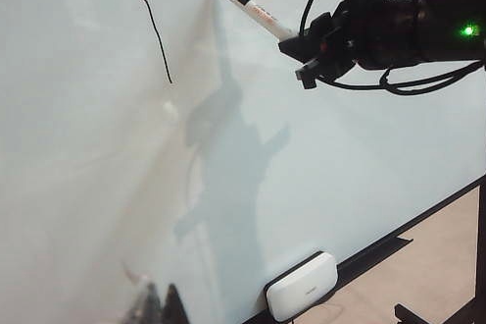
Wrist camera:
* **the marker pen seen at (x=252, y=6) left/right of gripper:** right
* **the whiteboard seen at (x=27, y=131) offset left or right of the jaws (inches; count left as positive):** +7
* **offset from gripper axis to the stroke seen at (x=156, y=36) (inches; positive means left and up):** (+2, -3)
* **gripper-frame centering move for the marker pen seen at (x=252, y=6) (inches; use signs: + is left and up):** (-2, -2)
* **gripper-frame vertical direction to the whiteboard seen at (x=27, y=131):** down
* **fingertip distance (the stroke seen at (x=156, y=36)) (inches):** 17
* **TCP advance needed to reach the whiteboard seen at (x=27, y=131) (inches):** 13
